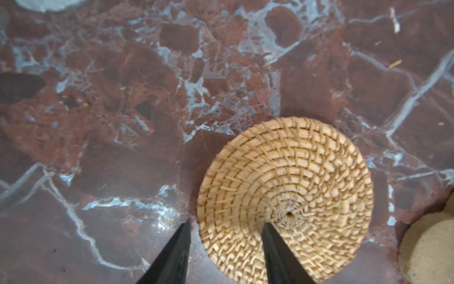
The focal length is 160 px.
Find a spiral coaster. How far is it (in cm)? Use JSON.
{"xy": [289, 175], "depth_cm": 9.2}
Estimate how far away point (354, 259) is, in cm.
10.9
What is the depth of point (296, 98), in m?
0.09
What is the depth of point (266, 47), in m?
0.09
